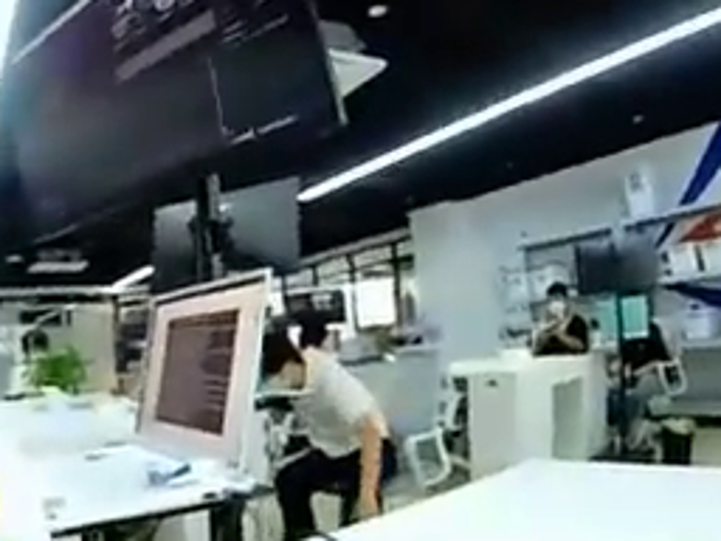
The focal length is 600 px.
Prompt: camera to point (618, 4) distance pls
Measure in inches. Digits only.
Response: 129.3

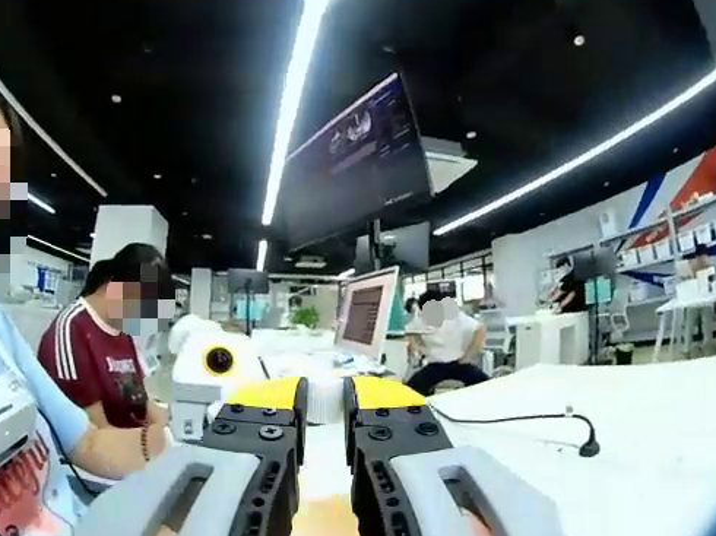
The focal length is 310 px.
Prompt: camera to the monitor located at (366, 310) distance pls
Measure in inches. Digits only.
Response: 33.3

